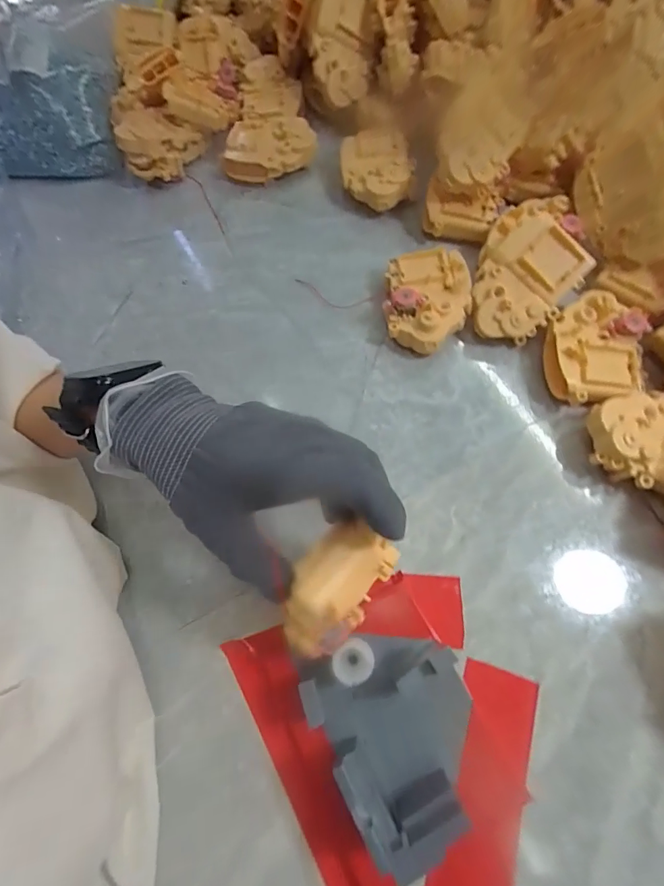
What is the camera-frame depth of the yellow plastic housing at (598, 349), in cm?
35.1
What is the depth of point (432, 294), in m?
0.36
